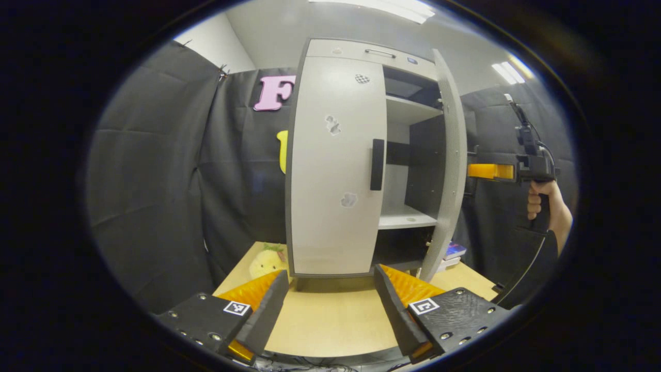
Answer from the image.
- depth of pixel column 322, row 287: 572 mm
- depth of pixel column 357, row 76: 390 mm
- depth of pixel column 318, row 165: 434 mm
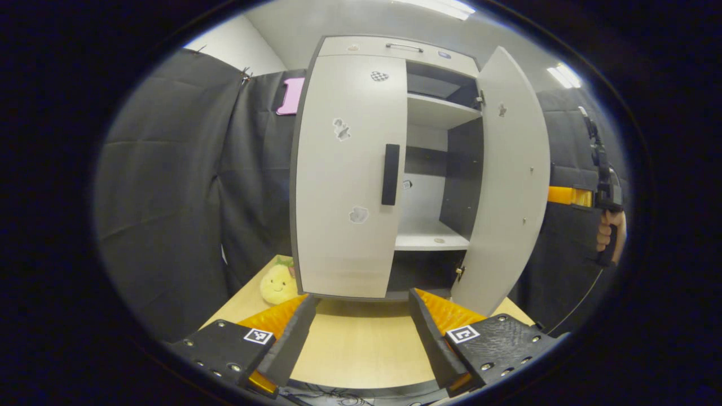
- depth of pixel column 337, row 175: 419 mm
- depth of pixel column 373, row 87: 365 mm
- depth of pixel column 453, row 183: 632 mm
